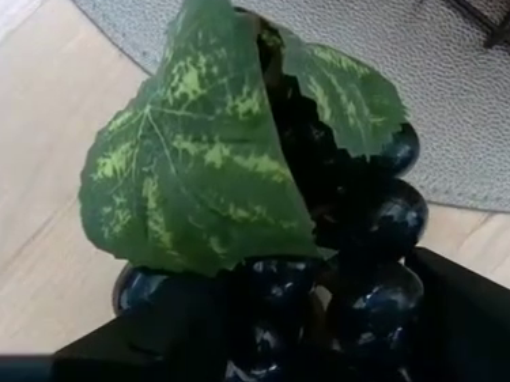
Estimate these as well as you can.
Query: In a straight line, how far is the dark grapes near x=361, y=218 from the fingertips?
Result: 30 mm
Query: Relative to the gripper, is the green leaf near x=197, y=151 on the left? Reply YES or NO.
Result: YES
